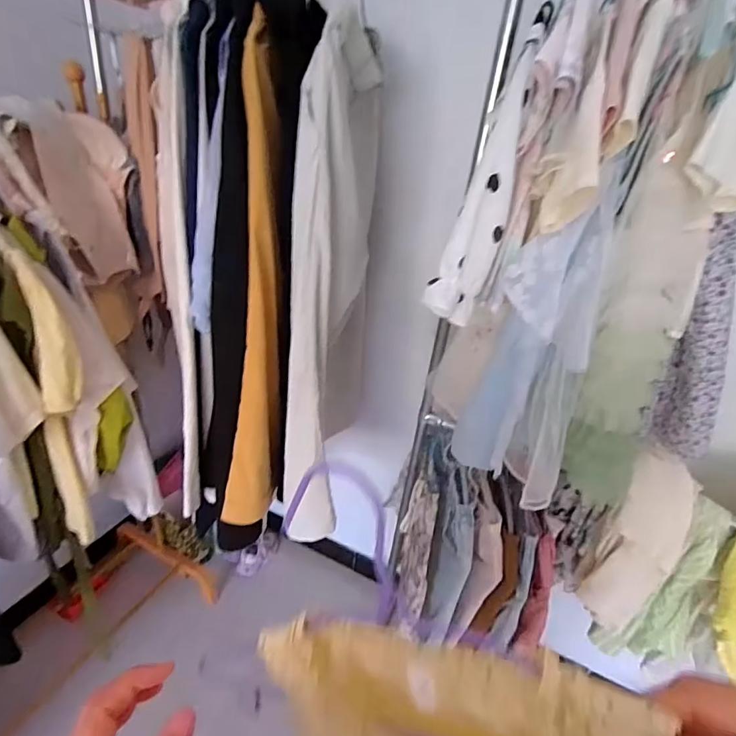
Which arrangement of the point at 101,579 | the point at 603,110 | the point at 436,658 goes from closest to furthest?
1. the point at 436,658
2. the point at 603,110
3. the point at 101,579

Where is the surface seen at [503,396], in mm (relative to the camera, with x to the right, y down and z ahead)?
(203, 43, 695)

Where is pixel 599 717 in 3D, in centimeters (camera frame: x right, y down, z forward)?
(10.6, 16.0, 21.2)

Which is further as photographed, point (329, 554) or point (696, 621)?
point (329, 554)

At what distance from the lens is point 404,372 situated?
4.897ft

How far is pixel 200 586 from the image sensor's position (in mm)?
1485

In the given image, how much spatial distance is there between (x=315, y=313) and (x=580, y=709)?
612 millimetres

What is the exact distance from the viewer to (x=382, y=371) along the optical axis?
1.509 meters

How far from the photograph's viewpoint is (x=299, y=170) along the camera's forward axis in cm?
66.2

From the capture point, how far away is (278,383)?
88.3 centimetres

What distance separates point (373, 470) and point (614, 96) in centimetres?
128.9

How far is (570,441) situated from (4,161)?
3.264 feet

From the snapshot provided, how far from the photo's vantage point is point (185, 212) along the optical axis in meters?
0.739

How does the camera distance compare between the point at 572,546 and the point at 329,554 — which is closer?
the point at 572,546

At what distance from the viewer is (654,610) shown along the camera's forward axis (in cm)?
87.7

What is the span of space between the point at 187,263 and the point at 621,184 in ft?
2.087

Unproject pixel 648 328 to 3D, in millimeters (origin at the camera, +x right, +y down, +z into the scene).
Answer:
(353, -49, 588)

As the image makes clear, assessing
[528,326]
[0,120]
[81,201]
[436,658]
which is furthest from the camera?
[81,201]

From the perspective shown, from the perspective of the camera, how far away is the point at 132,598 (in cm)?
138.0

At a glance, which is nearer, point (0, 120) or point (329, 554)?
point (0, 120)

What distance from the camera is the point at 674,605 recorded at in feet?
2.864

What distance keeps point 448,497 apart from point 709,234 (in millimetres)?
647

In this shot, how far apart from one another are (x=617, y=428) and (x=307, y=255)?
1.621 feet
